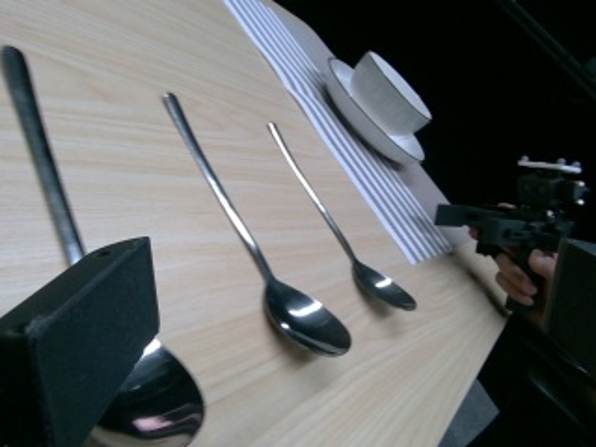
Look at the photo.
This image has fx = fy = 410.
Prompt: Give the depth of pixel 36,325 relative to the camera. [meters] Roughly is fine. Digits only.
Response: 0.05

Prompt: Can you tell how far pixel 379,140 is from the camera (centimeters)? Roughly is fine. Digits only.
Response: 47

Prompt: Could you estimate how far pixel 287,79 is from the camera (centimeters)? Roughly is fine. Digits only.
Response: 45

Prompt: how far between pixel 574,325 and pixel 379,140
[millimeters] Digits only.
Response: 417

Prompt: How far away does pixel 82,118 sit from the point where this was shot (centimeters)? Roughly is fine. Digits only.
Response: 19

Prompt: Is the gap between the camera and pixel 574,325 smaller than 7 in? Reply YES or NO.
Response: YES

